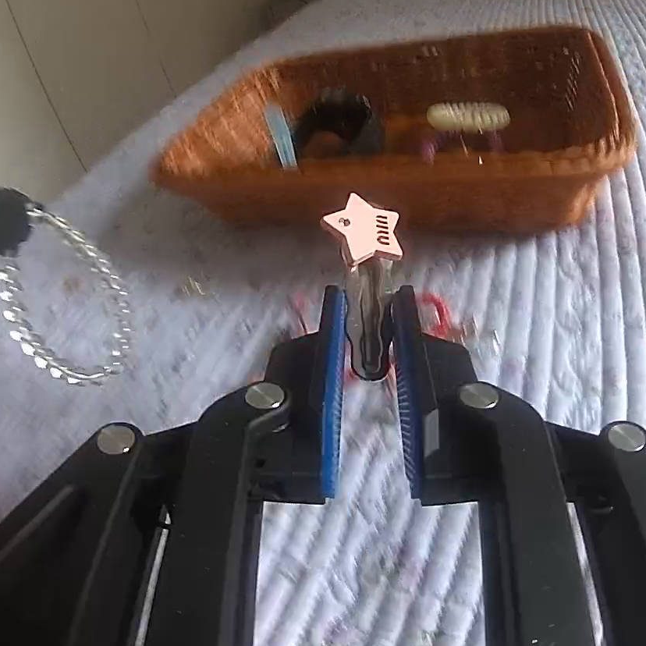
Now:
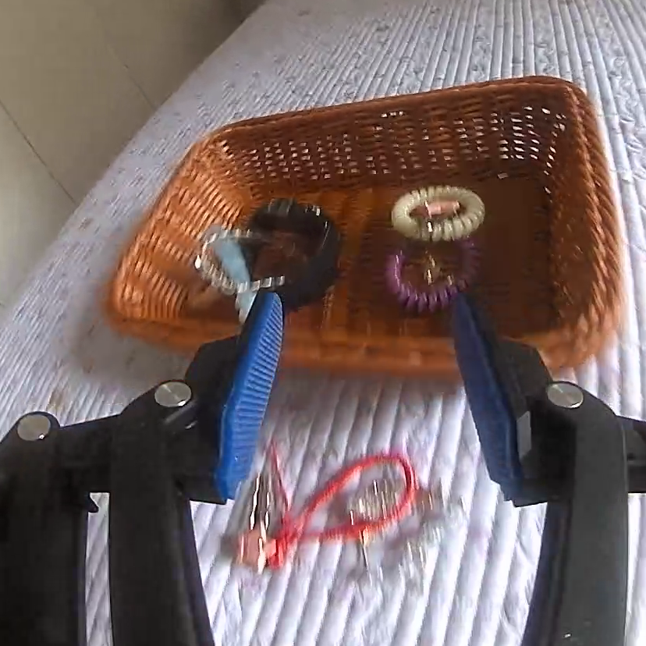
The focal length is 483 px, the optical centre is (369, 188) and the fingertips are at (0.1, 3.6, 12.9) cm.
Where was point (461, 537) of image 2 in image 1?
[495, 370]
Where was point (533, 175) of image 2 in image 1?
[552, 106]
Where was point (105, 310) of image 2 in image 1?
[157, 177]
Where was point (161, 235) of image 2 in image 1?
[211, 126]
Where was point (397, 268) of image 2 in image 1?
[432, 151]
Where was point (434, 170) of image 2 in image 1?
[466, 96]
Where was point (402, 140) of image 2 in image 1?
[439, 74]
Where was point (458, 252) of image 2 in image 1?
[486, 143]
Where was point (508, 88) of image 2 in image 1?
[535, 32]
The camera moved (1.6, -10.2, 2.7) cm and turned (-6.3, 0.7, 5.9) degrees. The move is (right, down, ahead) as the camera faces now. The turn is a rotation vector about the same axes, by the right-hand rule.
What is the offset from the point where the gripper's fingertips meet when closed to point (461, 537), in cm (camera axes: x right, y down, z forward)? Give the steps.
Same point in image 1: (495, 370)
Lens distortion: too large to triangulate
Depth by eye ≈ 16.8 cm
Right of the camera ≈ 4.0 cm
Down from the camera ≈ 15.3 cm
From the fingertips = (right, down, depth) − fingertips = (4.0, 15.3, 16.8) − (0.1, 3.6, 12.9) = (3.9, 11.7, 3.9) cm
Between the fingers? no
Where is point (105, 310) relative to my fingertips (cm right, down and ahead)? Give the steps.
Same point in image 1: (157, 177)
Lens distortion: too large to triangulate
Depth by eye ≈ 25.9 cm
Right of the camera ≈ -16.3 cm
Down from the camera ≈ 7.5 cm
From the fingertips = (right, down, depth) − fingertips = (-16.3, 7.5, 25.9) − (0.1, 3.6, 12.9) = (-16.4, 3.9, 13.0) cm
Between the fingers? no
